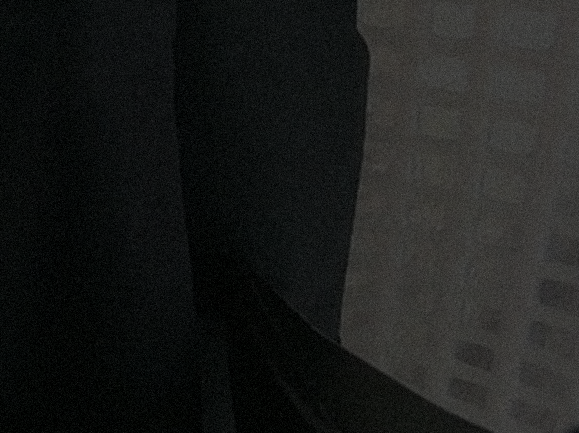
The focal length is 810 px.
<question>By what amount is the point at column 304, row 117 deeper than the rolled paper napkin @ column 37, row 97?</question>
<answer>Approximately 5.3 centimetres.</answer>
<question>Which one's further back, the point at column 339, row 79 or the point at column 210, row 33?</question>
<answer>The point at column 339, row 79, it's more distant.</answer>
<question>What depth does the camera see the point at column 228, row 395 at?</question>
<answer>Looks like 14.6 centimetres.</answer>
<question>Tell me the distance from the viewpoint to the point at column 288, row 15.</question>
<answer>Its depth is about 11.5 centimetres.</answer>
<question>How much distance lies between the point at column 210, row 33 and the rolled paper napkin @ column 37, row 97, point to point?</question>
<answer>Roughly 3.7 centimetres.</answer>
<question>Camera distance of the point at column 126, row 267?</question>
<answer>The depth is 8.4 centimetres.</answer>
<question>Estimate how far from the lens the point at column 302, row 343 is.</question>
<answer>Looks like 10.7 centimetres.</answer>
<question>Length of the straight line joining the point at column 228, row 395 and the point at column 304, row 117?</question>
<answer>The distance is about 5.2 centimetres.</answer>
